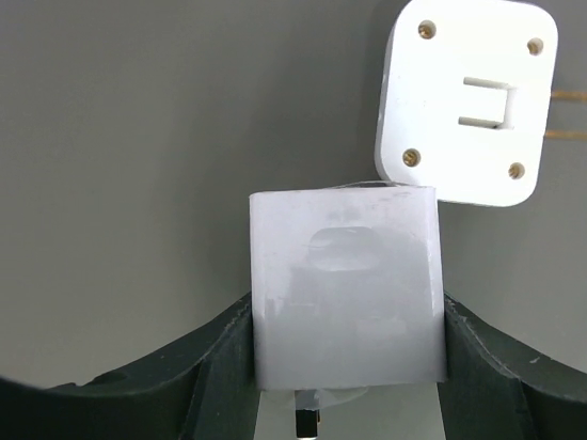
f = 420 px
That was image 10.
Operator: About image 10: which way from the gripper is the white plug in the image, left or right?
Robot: right
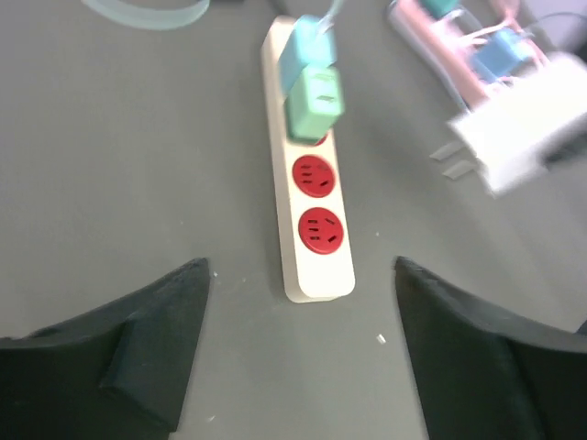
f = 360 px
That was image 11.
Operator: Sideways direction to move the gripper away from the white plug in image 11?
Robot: left
